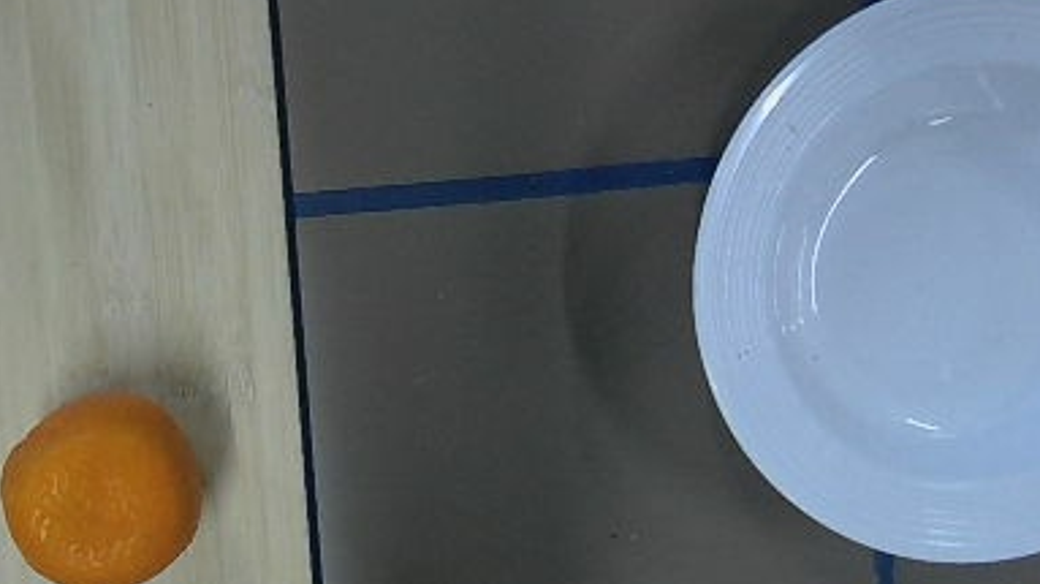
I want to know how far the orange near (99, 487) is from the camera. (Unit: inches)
I'd say 17.2 inches.
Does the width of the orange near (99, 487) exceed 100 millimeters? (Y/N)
N.
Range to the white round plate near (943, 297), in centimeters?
Its depth is about 50.8 centimeters.
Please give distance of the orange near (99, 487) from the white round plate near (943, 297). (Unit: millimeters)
Around 344 millimeters.
